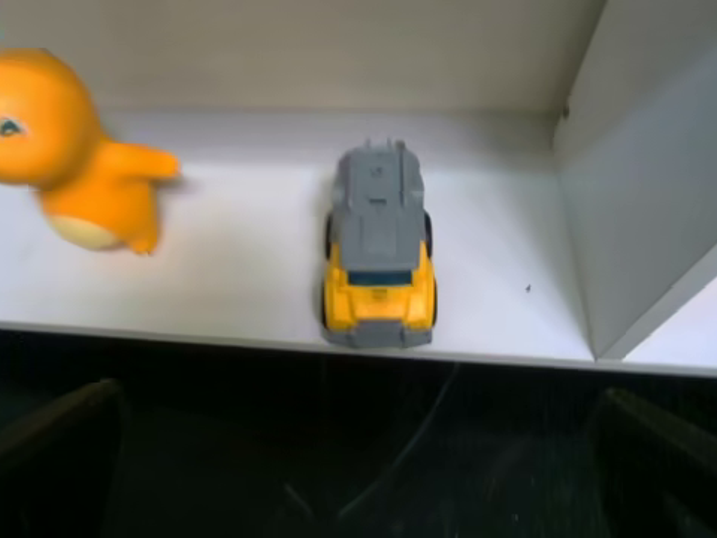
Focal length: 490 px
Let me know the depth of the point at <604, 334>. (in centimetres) 26.0 cm, roughly.
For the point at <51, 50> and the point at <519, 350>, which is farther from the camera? Farther: the point at <51, 50>
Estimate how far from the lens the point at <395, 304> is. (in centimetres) 24.0 cm or so.
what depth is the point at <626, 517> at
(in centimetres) Around 8.6 cm.
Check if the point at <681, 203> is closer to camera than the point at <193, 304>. yes
